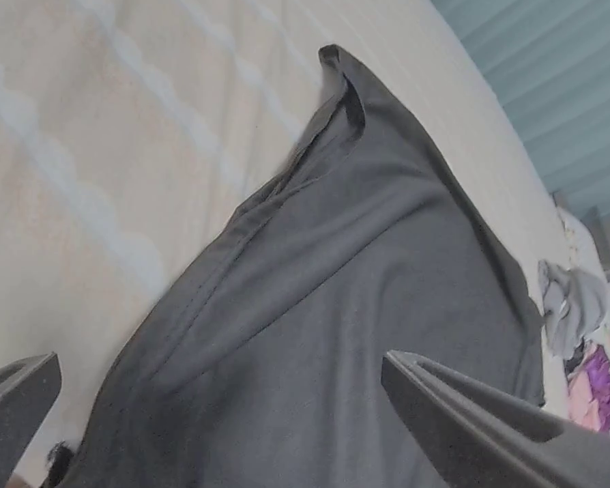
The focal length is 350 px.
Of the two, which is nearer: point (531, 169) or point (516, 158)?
point (516, 158)

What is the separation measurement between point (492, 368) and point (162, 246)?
38.1 centimetres

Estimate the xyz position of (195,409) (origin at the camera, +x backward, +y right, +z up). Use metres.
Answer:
(-0.137, -0.042, -0.070)

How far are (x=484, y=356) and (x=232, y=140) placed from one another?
1.125ft

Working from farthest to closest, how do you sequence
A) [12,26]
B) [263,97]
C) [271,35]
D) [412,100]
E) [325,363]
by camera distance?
1. [412,100]
2. [271,35]
3. [263,97]
4. [325,363]
5. [12,26]

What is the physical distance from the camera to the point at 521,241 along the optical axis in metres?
0.659

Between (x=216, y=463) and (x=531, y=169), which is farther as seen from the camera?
(x=531, y=169)

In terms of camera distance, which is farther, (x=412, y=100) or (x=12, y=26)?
(x=412, y=100)

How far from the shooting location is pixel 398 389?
9.0 centimetres

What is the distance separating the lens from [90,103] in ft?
0.448

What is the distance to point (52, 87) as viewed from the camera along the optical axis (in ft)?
0.403

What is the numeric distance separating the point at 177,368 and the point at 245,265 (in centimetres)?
6.1

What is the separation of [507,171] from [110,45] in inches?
33.50

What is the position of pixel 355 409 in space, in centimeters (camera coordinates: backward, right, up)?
(-20.9, 3.2, -9.9)

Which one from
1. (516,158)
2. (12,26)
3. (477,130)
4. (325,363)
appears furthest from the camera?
(516,158)

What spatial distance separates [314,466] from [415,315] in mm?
146

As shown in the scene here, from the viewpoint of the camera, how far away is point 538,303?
2.090 feet

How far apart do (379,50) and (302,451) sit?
445 mm

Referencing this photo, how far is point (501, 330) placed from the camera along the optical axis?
43.2 centimetres

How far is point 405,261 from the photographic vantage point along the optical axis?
294 millimetres

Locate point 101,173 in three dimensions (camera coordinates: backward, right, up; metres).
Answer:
(-0.136, -0.089, 0.030)

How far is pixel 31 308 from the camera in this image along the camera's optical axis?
10.5cm

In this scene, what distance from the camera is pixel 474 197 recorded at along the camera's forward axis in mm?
497
